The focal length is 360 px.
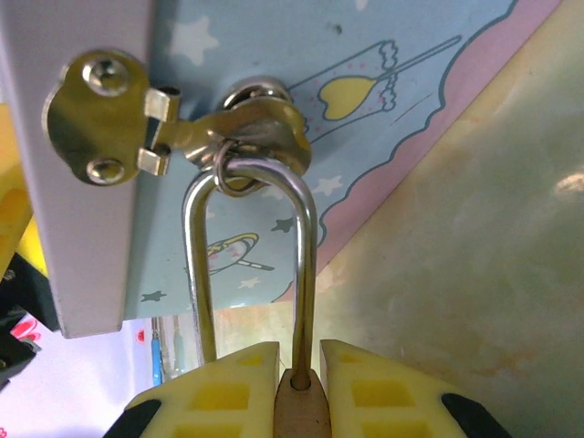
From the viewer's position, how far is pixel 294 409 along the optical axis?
0.252 ft

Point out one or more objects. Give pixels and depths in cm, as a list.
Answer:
- pale blue tin (383, 55): 6.2 cm
- padlock (307, 274): 8.0 cm
- brass hasp (96, 119): 5.4 cm

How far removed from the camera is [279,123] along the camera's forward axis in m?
0.07

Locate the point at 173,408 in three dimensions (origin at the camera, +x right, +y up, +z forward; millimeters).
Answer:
(-21, -33, 62)

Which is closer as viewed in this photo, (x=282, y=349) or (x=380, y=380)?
(x=380, y=380)

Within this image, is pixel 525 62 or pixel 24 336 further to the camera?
pixel 24 336

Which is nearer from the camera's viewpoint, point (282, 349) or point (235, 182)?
point (235, 182)

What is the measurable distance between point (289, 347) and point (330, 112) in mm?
98

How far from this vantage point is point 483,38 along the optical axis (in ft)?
0.20

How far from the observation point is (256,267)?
109 millimetres

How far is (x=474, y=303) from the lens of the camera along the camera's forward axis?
2.74 inches

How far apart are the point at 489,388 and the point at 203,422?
53 millimetres

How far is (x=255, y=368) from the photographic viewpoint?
0.247 feet

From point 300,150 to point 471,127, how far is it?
34mm

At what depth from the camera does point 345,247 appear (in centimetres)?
10.7

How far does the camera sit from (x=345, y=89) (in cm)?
6.7

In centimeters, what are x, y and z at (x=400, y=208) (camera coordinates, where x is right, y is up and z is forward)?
(2.6, 0.3, 8.7)

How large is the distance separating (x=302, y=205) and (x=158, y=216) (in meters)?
0.04
